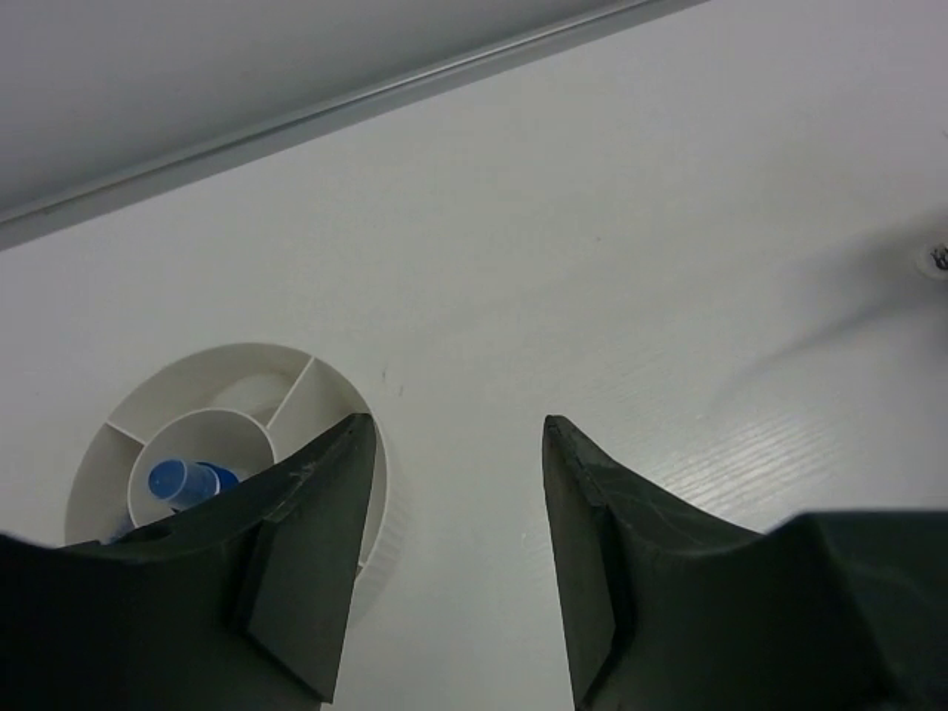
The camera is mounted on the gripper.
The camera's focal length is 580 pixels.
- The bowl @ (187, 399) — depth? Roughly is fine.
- Approx. 0.29m
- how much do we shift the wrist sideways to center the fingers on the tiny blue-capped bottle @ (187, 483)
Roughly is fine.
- Left by 0.09m
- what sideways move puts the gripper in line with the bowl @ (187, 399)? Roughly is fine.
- Left by 0.14m
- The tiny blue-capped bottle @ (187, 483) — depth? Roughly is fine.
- Approx. 0.19m
